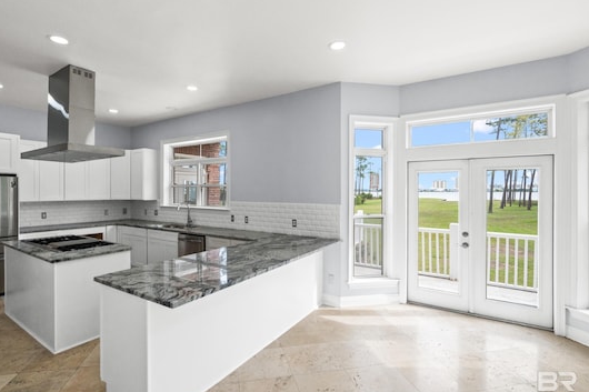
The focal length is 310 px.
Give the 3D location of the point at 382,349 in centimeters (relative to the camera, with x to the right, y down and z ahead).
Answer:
(81, 143, 296)

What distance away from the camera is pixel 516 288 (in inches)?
148

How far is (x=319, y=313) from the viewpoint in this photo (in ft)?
12.3

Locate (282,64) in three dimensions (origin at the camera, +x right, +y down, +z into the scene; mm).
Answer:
(-140, -1443, 3371)

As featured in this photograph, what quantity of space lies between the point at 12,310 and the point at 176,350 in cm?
274

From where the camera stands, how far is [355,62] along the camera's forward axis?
3.39 metres

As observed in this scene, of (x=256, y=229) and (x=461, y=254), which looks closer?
(x=461, y=254)

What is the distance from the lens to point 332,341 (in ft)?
10.1

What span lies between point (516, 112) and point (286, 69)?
262 centimetres

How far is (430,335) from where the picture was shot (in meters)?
3.26

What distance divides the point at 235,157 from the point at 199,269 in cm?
285

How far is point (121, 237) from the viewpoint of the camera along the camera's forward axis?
5570 millimetres

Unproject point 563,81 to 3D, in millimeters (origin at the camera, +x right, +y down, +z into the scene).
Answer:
(2741, -1175, 3363)

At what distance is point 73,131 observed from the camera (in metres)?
3.17

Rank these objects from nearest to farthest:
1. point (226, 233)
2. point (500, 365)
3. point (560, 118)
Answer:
1. point (500, 365)
2. point (560, 118)
3. point (226, 233)

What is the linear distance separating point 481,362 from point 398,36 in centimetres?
295

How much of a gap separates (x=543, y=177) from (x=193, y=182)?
512 centimetres

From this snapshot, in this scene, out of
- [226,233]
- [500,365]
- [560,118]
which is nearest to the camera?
[500,365]

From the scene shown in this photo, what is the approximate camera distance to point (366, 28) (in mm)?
2696

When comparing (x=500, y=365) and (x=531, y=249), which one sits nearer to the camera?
(x=500, y=365)

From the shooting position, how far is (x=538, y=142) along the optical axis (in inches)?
137

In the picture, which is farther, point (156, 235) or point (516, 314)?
point (156, 235)

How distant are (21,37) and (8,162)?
97.9 inches
